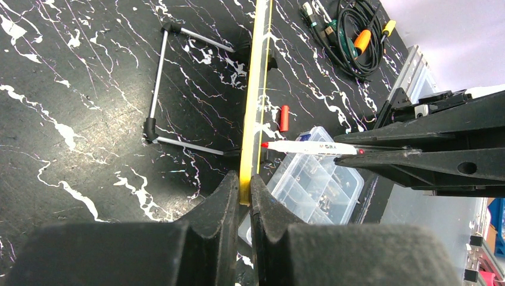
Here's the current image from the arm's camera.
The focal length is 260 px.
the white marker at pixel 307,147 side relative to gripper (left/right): right
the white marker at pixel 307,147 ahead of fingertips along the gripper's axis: 3.3 cm
